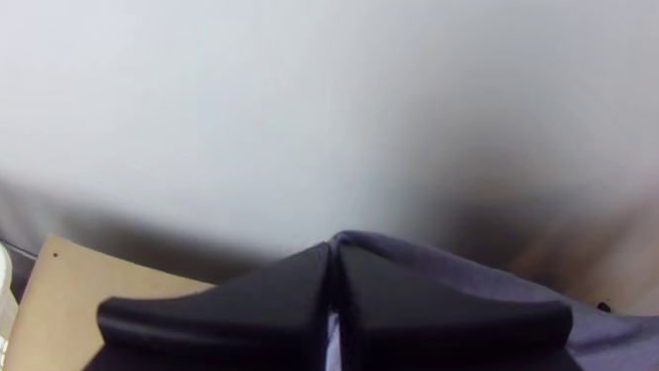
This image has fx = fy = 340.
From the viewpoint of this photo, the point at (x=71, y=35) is 12 in away.
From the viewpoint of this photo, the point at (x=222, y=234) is 21 in away.
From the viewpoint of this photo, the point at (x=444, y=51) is 13 in away.
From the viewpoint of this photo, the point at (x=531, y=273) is 28 in away.
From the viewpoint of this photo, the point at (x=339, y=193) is 19 in away.
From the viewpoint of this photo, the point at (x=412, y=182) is 19 in away.
